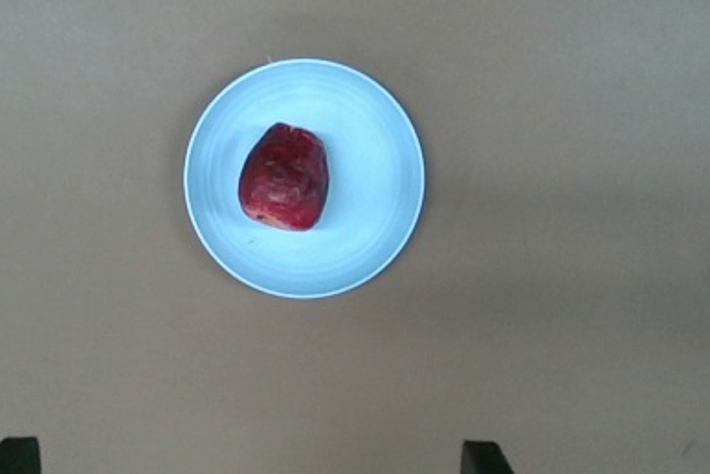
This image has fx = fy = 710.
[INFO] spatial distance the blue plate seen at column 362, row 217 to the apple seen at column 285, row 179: 10.9 centimeters
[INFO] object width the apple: 6.6 centimeters
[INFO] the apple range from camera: 52.3 centimeters
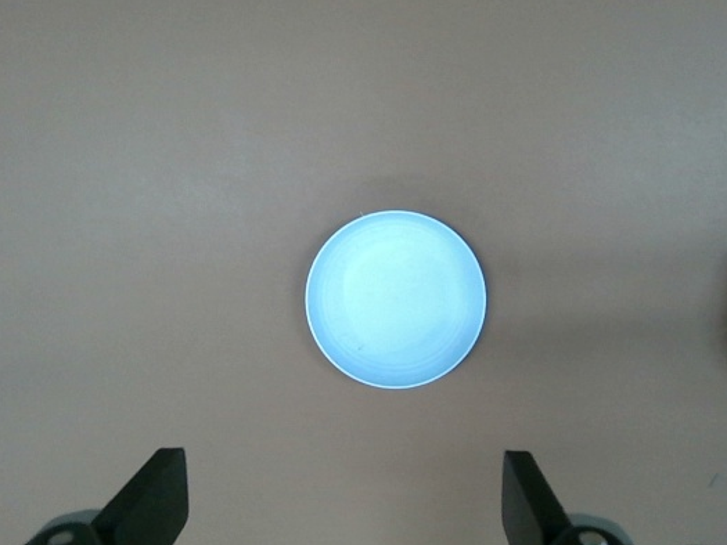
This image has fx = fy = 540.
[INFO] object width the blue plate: 20.1 centimeters
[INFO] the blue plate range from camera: 60.8 centimeters
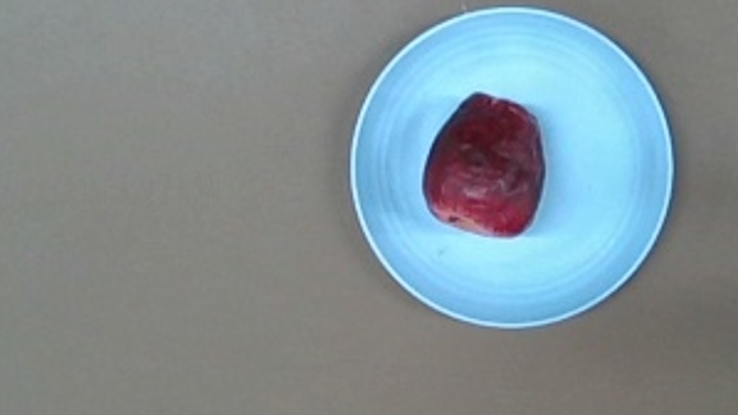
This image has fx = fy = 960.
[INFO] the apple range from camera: 52.3 centimeters
